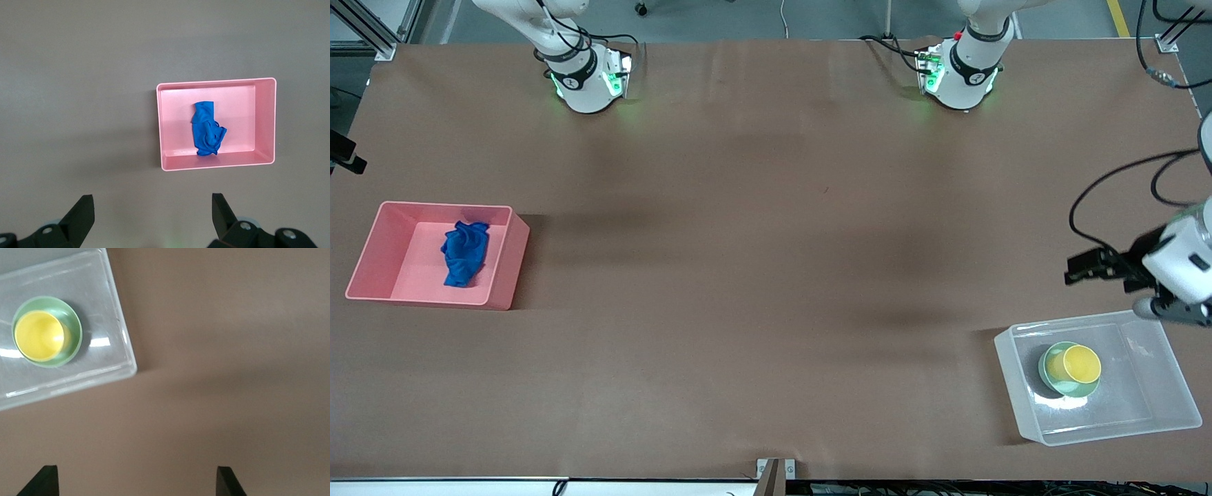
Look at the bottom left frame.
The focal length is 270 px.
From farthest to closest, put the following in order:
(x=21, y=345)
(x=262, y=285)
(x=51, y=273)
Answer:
(x=262, y=285) > (x=51, y=273) > (x=21, y=345)

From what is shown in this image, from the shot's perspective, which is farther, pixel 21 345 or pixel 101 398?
pixel 101 398

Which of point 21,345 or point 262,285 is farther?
point 262,285

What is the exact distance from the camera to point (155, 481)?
543 millimetres

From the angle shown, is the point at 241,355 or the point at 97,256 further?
the point at 241,355

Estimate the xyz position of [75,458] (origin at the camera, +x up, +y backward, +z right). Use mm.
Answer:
(-174, -525, -179)

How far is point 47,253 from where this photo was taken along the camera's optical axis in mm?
448

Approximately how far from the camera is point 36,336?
1.427 feet

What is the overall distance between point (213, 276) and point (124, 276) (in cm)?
16.5

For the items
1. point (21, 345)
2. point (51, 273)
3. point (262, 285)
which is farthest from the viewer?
point (262, 285)

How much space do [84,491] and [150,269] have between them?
45.5cm

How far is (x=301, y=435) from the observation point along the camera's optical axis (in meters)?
0.556

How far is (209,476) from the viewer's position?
0.551 m

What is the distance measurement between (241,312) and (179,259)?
15.3cm

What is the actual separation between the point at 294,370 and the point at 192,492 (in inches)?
12.69

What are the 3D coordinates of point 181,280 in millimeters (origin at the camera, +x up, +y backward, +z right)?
(168, -505, 30)

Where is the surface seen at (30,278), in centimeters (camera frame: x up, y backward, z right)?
(17.1, -48.3, -24.5)

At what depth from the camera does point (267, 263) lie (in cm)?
51.4

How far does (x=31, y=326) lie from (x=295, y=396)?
19.91 inches

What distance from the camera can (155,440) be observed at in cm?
53.3

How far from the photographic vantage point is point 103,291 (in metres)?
0.496

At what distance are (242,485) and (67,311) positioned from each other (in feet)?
1.588

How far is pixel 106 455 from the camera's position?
0.529 metres
